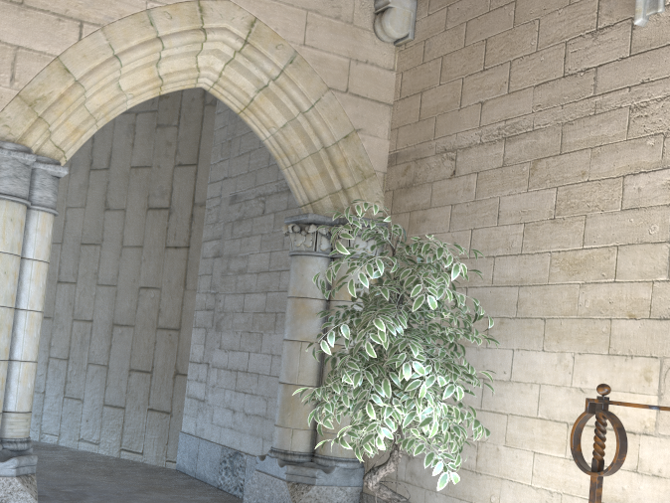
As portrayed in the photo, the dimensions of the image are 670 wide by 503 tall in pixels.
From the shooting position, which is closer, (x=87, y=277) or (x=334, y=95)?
(x=334, y=95)

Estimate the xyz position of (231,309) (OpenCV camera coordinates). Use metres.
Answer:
(-0.75, 0.42, 6.31)

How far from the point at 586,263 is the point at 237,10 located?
2.12m

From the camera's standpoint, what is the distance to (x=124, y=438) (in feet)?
23.2

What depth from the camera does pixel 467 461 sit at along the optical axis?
3933mm

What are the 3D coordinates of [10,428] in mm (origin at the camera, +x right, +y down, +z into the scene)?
(-1454, 794, 3816)

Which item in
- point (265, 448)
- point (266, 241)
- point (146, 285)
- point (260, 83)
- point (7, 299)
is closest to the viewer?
point (7, 299)

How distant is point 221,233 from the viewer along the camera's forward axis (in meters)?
6.66

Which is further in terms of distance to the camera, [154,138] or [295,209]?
[154,138]

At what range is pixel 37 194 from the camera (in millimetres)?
3945

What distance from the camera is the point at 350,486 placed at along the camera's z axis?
454 cm

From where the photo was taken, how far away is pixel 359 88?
4.78m

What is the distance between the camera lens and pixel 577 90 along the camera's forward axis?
373 centimetres

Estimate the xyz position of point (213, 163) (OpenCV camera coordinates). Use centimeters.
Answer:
(-97, -70, 699)

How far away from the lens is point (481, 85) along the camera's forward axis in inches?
168

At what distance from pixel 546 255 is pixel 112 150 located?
4889mm

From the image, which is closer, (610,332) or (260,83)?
(610,332)

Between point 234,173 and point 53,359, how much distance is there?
99.7 inches

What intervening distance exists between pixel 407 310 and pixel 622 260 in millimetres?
817

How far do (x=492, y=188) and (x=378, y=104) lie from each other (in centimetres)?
103

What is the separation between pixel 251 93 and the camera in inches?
182

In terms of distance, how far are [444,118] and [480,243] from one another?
73 centimetres

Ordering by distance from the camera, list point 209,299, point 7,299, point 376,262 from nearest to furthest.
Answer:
1. point 376,262
2. point 7,299
3. point 209,299
